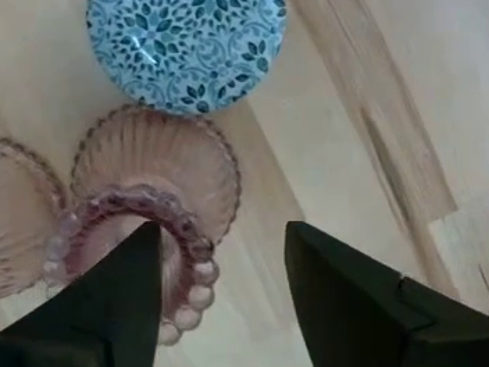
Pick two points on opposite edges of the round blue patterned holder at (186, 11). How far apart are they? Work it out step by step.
Physical span ≈ 6.1 cm
Opposite edges: (86, 17), (285, 17)
Apparent span = 285 − 86 = 199 px
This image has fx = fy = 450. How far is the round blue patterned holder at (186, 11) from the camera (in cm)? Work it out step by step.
Depth = focal length × physical span / apparent span = 450 × 6.1 / 199 = 13.8 cm
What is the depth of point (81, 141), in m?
0.184
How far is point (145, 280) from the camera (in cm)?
8.0
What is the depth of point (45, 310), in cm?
6.4
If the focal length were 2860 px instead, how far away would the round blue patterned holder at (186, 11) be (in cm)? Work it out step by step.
Depth = focal length × physical span / apparent span = 2860 × 6.1 / 199 = 87.7 cm
